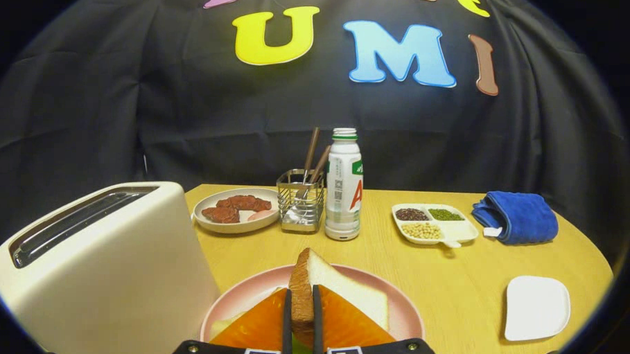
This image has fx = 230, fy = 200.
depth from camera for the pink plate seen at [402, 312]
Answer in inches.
7.0 in.
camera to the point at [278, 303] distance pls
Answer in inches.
4.3 in.
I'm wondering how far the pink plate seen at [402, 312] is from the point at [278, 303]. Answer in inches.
5.8 in.
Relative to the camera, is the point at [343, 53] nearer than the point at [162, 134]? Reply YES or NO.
YES.
